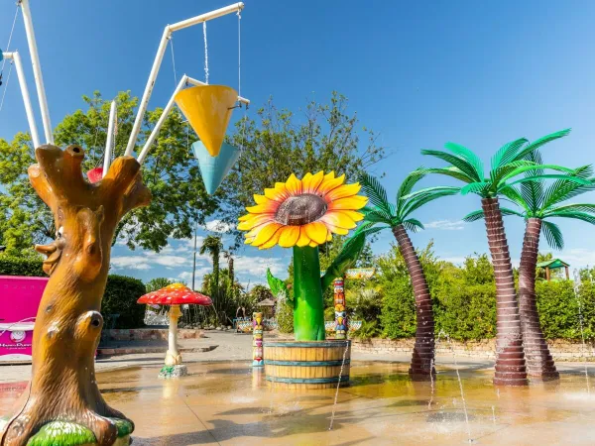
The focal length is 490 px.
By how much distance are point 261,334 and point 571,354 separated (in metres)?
8.09

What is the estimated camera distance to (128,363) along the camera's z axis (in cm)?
1256

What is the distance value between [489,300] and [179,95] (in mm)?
11276

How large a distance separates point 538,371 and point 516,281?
682cm

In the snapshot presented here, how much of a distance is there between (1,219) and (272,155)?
1234cm

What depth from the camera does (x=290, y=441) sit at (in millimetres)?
4117

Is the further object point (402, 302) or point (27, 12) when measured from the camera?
point (402, 302)

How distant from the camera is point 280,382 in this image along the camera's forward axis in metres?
7.55

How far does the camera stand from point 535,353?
336 inches

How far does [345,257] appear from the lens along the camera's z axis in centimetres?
843

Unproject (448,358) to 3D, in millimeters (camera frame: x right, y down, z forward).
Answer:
(4234, 3790, 13609)

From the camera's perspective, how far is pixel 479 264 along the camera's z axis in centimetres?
1670

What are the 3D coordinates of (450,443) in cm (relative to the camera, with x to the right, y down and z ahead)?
(128, 184, 405)

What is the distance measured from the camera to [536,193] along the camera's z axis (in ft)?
29.1

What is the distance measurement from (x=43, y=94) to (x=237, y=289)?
2829cm

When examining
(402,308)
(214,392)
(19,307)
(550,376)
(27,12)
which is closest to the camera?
(27,12)

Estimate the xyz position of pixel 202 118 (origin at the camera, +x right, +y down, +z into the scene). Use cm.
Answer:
(-102, -112, 522)

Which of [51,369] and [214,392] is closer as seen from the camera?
[51,369]

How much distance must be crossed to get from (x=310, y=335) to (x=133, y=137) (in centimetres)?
446

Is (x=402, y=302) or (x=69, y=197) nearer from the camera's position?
(x=69, y=197)

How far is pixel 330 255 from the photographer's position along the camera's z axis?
64.8ft

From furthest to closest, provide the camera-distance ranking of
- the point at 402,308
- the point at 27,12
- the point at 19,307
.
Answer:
the point at 402,308 > the point at 19,307 > the point at 27,12

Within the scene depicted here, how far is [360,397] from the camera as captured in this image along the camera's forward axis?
6523 millimetres
